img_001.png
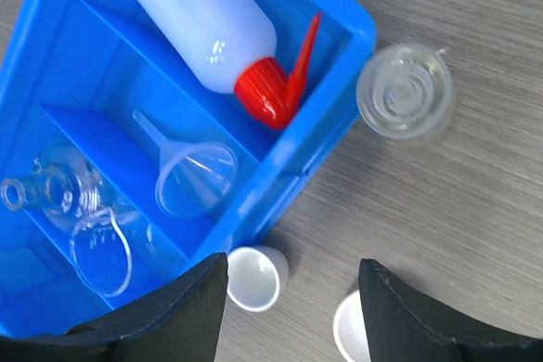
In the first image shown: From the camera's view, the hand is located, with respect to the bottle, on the right.
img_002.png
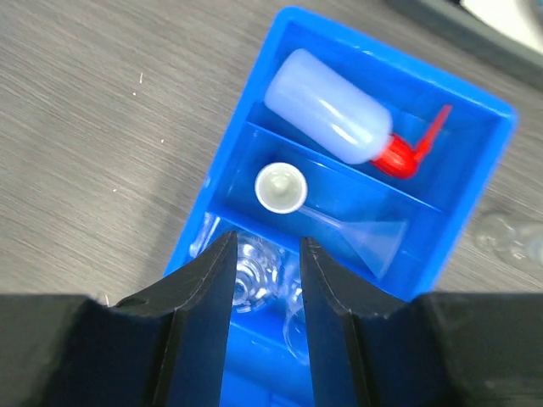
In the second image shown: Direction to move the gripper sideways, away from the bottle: left.
